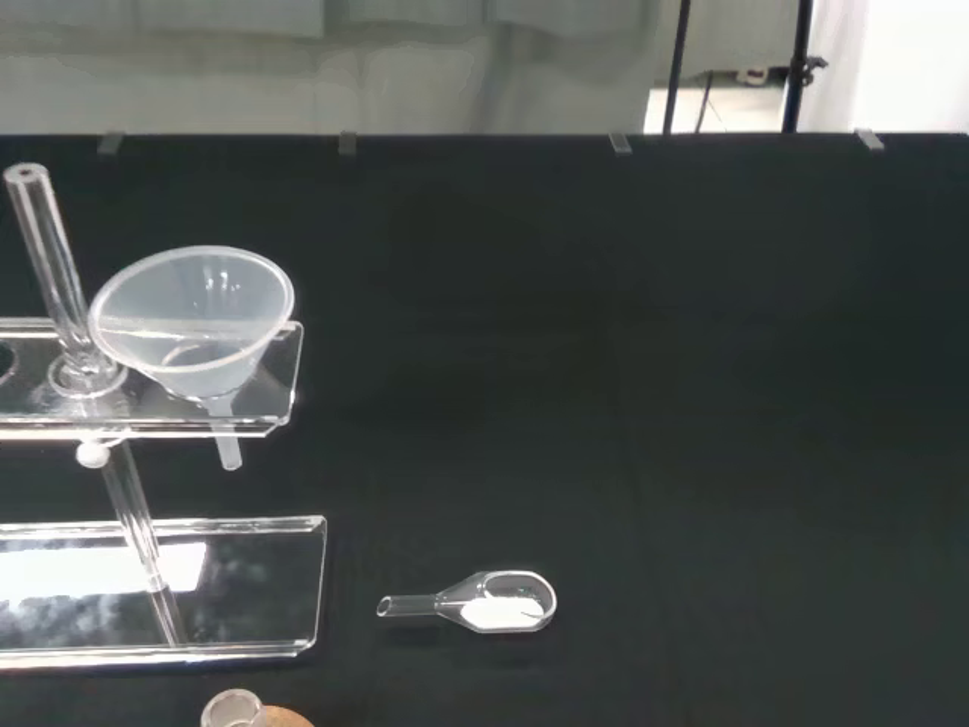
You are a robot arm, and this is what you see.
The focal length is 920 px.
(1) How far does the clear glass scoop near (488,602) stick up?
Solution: about 2.0cm
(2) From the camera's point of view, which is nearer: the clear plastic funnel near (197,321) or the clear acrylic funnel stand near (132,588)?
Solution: the clear plastic funnel
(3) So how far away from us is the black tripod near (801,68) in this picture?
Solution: about 130.0cm
